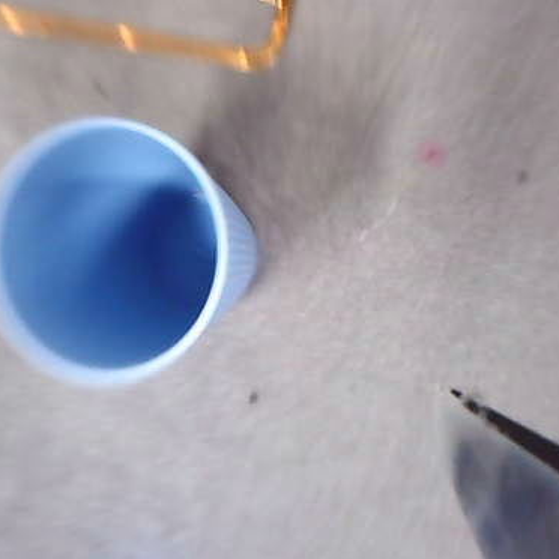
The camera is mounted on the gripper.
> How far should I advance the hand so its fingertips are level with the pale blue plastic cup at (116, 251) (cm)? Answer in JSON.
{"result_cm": 17.1}
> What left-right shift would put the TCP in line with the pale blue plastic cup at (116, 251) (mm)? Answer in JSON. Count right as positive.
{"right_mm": -46}
